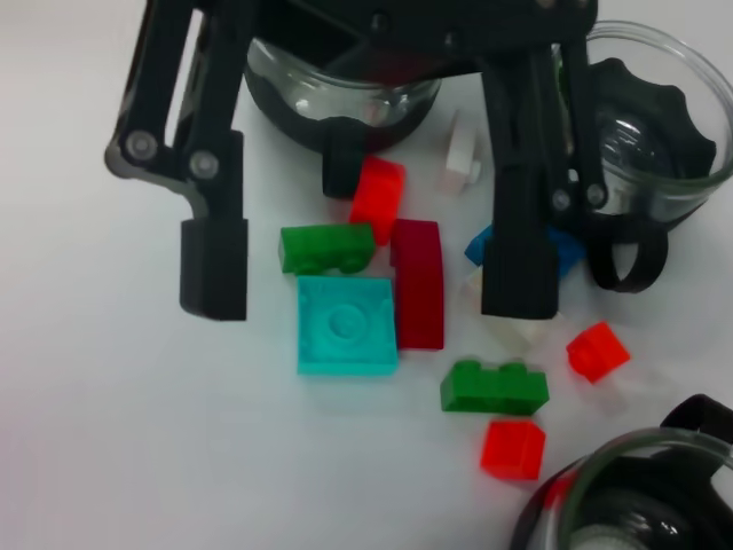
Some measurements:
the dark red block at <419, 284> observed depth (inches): 9.3
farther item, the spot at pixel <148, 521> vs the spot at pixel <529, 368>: spot at pixel <529, 368>
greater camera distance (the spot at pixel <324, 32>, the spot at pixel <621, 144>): spot at pixel <621, 144>
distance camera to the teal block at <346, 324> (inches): 8.9
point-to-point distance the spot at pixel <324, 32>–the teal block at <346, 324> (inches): 4.2
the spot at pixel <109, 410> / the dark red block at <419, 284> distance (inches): 4.2
